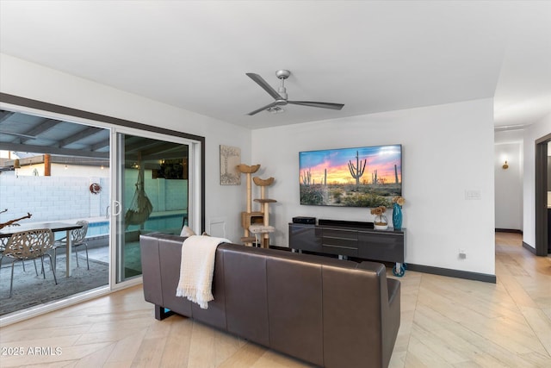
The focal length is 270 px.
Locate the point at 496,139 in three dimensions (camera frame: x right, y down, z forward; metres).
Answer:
(5.26, -1.07, 6.36)

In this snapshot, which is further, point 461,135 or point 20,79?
point 461,135

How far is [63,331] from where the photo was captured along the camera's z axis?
91.8 inches

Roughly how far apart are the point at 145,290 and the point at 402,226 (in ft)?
11.4

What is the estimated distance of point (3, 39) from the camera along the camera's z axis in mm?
2127

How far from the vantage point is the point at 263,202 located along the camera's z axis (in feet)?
15.5

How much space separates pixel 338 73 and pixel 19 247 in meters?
4.11

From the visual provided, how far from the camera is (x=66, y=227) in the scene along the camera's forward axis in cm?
367

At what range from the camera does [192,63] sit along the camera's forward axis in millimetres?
2523

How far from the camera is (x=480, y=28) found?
6.30ft

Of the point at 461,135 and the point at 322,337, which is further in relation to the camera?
the point at 461,135

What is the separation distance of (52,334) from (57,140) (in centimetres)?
408

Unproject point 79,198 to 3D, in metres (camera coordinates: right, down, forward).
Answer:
(-4.32, 0.32, 5.90)

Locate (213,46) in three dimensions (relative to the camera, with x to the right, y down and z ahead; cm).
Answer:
(-51, -114, 221)

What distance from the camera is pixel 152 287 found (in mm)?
2445

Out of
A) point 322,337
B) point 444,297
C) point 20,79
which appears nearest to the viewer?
point 322,337

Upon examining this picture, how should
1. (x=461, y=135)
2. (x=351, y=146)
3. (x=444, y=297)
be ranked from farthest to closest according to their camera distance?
(x=351, y=146) > (x=461, y=135) > (x=444, y=297)

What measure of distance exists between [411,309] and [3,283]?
4.94 meters

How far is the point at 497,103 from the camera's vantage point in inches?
148

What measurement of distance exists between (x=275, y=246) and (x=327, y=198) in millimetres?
1475

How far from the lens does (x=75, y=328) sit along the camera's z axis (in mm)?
2373

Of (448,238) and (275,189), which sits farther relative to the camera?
(275,189)

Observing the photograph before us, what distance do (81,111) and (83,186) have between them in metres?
3.88
